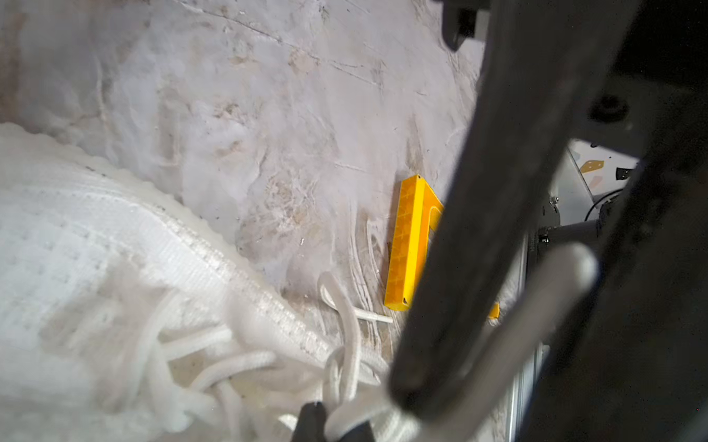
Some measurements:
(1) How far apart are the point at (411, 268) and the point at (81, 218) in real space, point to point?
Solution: 18.5 centimetres.
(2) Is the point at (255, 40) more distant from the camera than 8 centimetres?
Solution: Yes.
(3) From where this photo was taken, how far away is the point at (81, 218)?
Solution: 9.4 centimetres.
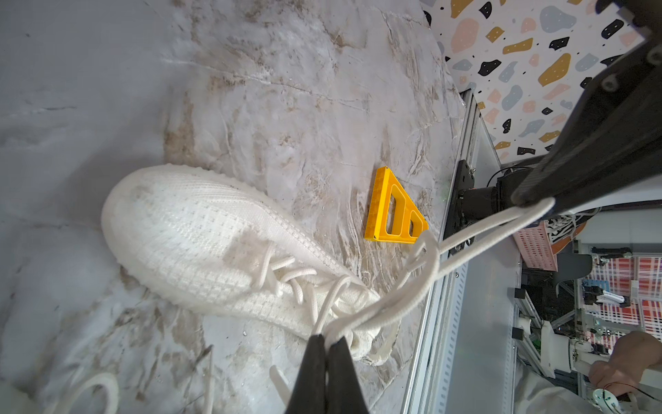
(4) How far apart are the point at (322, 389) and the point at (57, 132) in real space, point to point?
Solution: 18.9 centimetres.
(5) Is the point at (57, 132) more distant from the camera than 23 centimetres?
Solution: No.
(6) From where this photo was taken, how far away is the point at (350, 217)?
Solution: 27.7 centimetres.
